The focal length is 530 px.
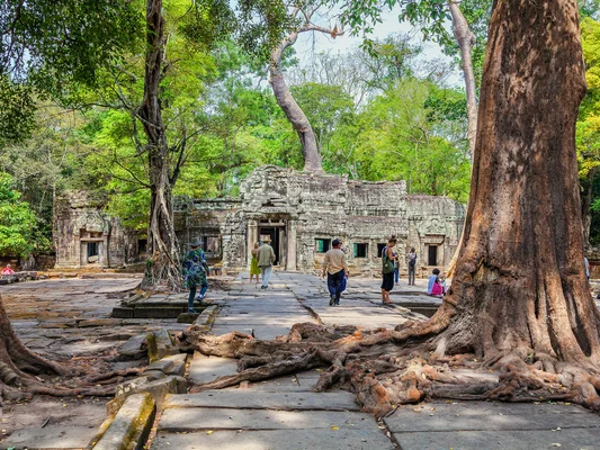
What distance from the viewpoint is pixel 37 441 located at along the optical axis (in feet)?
10.8

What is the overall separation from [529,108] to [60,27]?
699cm

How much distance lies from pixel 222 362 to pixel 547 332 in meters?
2.93

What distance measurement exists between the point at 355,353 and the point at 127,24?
23.3 feet

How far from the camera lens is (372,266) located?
87.8 feet

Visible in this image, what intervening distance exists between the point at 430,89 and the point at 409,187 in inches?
239

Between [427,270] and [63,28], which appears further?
[427,270]

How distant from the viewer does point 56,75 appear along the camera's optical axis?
8.99 m

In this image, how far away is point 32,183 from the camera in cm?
2922

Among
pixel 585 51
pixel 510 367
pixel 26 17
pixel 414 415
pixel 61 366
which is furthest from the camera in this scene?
pixel 585 51

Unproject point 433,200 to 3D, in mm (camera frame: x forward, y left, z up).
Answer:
(28664, -7204, 1302)

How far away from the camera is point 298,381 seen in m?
4.38

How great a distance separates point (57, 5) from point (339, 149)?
93.7ft

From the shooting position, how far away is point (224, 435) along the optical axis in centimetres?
308

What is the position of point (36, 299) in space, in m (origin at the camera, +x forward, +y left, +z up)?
(13.31, 6.61, -1.88)

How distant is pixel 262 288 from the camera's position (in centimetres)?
1453

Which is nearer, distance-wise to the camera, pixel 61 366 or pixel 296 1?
pixel 61 366

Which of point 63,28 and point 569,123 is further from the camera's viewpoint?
point 63,28

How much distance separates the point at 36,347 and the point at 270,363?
12.3ft

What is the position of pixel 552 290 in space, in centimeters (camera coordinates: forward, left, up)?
(465, -220, -57)

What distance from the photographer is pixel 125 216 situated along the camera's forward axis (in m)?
25.6

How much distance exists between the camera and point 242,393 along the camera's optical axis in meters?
3.99

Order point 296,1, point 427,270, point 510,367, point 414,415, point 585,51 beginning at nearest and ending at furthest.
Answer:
point 414,415 < point 510,367 < point 296,1 < point 585,51 < point 427,270
